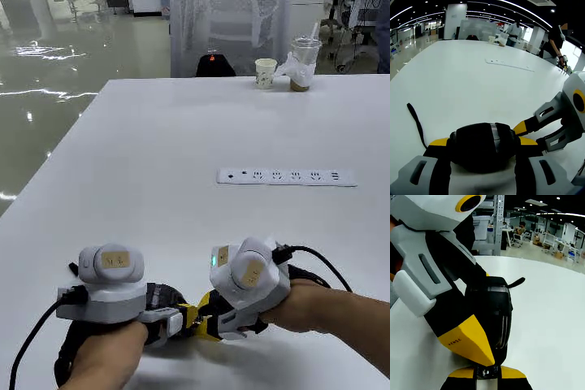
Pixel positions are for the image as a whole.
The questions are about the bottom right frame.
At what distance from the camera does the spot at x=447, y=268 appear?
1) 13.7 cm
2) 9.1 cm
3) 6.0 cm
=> 1)
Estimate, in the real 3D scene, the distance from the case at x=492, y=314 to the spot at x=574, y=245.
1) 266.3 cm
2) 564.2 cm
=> 2)
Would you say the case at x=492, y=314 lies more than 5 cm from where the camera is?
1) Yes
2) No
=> 1)
